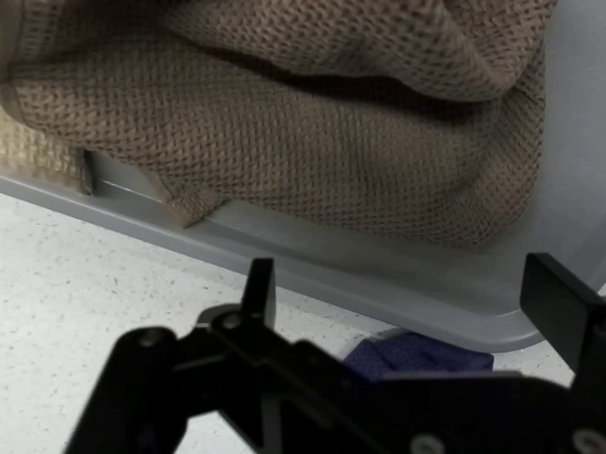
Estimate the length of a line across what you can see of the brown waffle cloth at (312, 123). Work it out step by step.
Actual size ~ 24.5 cm
Edges: (24, 123), (541, 123)
Size in pixels = 541 - 24 = 517 px
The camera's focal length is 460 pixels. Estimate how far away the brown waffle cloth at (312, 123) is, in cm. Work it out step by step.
Distance = focal length * actual size / size in pixels = 460 * 24.5 / 517 = 21.8 cm
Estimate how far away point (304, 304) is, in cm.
31.0
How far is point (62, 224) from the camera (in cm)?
27.7
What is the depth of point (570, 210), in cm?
28.6
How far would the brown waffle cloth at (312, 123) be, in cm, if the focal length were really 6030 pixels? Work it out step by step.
Distance = focal length * actual size / size in pixels = 6030 * 24.5 / 517 = 285.8 cm
